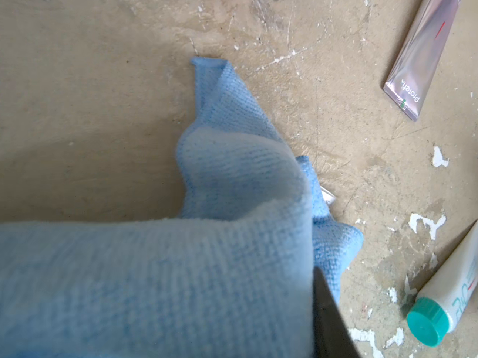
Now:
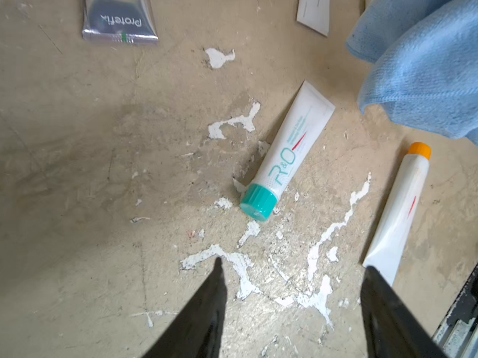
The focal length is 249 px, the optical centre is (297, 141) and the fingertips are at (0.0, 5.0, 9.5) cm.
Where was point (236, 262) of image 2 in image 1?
out of view
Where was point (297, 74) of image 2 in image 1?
[475, 210]
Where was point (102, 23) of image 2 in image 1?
[398, 84]
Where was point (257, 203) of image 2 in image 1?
[435, 322]
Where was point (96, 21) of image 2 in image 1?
[396, 81]
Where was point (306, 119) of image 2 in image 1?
[476, 263]
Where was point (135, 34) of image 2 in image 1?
[409, 105]
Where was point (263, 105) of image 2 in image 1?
[447, 222]
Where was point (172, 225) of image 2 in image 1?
[357, 288]
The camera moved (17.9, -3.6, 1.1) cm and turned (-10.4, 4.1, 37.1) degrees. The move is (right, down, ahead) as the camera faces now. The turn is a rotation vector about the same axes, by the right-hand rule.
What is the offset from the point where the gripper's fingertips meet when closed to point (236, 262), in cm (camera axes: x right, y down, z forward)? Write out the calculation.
Match in image 1: out of view, so can't triangulate
Depth ≈ 21.8 cm
Right of the camera ≈ -5.3 cm
Down from the camera ≈ 9.9 cm
From the fingertips = (right, down, depth) - fingertips = (-5.3, 9.9, 21.8) - (0.0, 5.0, 9.5) = (-5.3, 4.9, 12.3) cm
If I closed now, would that point be between the fingertips? no
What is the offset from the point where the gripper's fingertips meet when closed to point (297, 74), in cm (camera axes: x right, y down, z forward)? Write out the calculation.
Match in image 1: (475, 210)
Lens distortion: small
With the camera's turn undone = (475, 210) rotated by (10.4, -4.1, -37.1) degrees = (443, 54)
Parallax in x = 443 - 297 = 146 px
Pixels from centre = 443 - 297 = 146 px
Depth = (focal length * move right - pixels from centre * move ahead) / parallax = (249 * 17.9 - 146 * 1.1) / 146 = (4457.1 - 160.6) / 146 = 4296.5 / 146 = 29.4 cm
Right of the camera ≈ 0.0 cm
Down from the camera ≈ -7.5 cm
From the fingertips = (right, down, depth) - fingertips = (0.0, -7.5, 29.4) - (0.0, 5.0, 9.5) = (0.0, -12.5, 19.9) cm
If I closed now, would that point be between the fingertips? no
